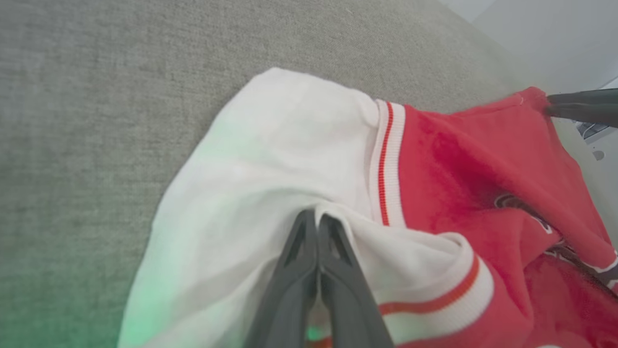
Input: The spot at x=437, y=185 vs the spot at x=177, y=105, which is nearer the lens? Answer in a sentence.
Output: I'd say the spot at x=177, y=105.
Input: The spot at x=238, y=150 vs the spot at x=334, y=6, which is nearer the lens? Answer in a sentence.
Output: I'd say the spot at x=238, y=150.
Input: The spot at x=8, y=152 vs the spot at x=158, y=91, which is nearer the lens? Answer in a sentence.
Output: I'd say the spot at x=8, y=152.
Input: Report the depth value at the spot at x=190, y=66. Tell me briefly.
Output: 4.3 in from the camera.
